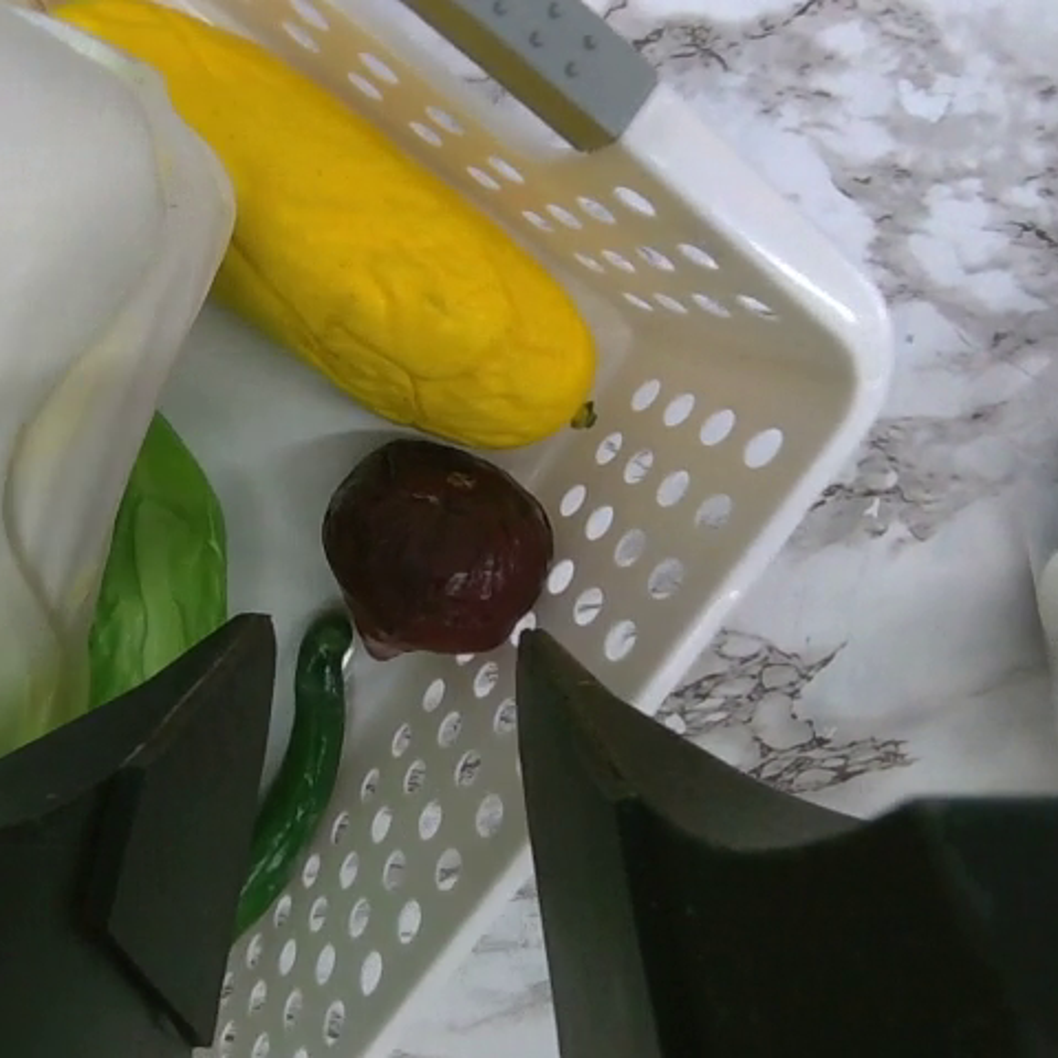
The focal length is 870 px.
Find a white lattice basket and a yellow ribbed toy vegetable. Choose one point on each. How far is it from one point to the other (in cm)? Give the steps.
White lattice basket: at (743, 340), depth ~ 16.3 cm
Yellow ribbed toy vegetable: at (362, 263), depth ~ 15.3 cm
Offset across the image ~ 7.2 cm
Depth offset = 16.3 - 15.3 = 1.0 cm
Straight-line distance = sqrt(offset across the image**2 + depth offset**2) = sqrt(7.2**2 + 1.0**2) = 7.3 cm
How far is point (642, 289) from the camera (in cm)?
17.7
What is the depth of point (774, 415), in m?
0.159
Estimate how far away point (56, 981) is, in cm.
6.6
